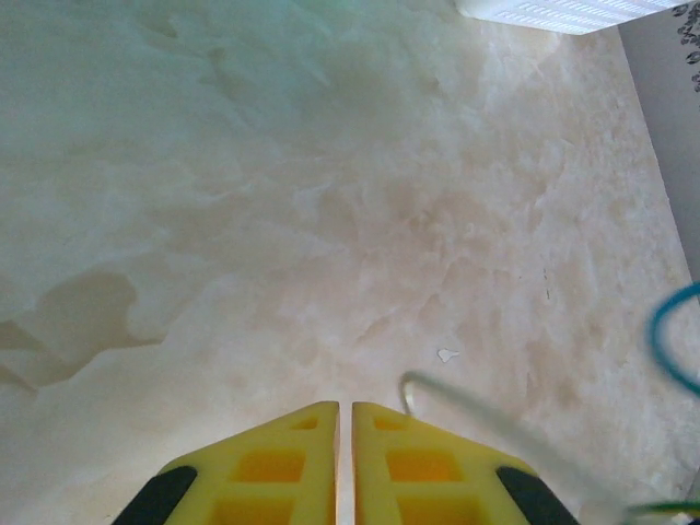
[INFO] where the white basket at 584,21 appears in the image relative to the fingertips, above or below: above
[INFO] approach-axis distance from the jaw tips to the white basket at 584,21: 30.4 cm
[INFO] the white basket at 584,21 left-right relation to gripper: right
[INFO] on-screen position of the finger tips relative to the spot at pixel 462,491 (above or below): above
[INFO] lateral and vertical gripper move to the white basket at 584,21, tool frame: right 18.1 cm and up 9.7 cm
